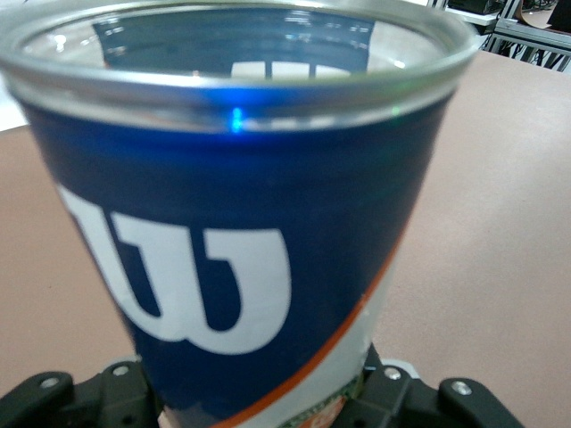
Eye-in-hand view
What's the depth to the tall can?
Around 2.3 inches

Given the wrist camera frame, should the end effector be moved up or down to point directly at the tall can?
Up

